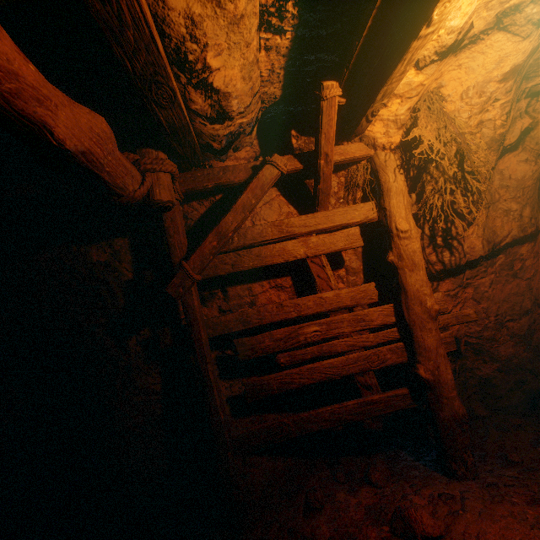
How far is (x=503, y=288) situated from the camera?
3.96 meters

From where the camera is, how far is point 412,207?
3404mm

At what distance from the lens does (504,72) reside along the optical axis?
108 inches

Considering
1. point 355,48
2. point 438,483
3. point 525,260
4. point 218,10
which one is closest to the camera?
point 218,10

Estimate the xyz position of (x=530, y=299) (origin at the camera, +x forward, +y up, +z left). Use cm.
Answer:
(402, -45, -387)

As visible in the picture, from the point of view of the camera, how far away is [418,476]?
318 cm

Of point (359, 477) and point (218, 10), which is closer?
point (218, 10)

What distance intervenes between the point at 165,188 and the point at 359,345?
9.21ft

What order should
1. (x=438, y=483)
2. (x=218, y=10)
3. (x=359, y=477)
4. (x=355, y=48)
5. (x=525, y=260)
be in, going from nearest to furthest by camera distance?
(x=218, y=10)
(x=355, y=48)
(x=438, y=483)
(x=359, y=477)
(x=525, y=260)

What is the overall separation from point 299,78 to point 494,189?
10.5 feet

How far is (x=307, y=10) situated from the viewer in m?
1.96

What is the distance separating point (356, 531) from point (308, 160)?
397cm

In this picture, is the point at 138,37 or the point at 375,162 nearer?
the point at 138,37

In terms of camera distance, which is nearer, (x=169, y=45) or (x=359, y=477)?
(x=169, y=45)

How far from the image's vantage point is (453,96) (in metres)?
3.00

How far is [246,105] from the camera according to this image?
2.60m

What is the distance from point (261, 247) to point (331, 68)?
6.22 ft

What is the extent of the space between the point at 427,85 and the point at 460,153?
798 mm

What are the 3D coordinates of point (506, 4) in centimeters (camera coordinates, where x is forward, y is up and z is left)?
(236, 232, -207)

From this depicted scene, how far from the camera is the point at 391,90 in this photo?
2.45 meters

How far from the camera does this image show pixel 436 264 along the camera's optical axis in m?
3.81

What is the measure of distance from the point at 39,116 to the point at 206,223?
217 centimetres

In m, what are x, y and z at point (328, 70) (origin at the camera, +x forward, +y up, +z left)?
(2.56, 1.89, -0.56)
